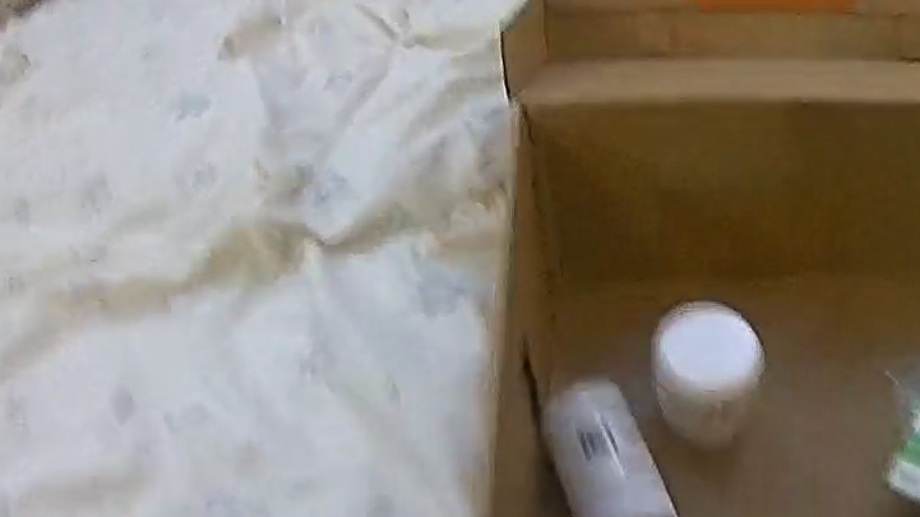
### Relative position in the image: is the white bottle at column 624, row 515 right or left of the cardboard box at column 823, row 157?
Left.

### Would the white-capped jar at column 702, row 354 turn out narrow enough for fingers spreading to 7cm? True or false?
True.

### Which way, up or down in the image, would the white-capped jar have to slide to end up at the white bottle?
Down.

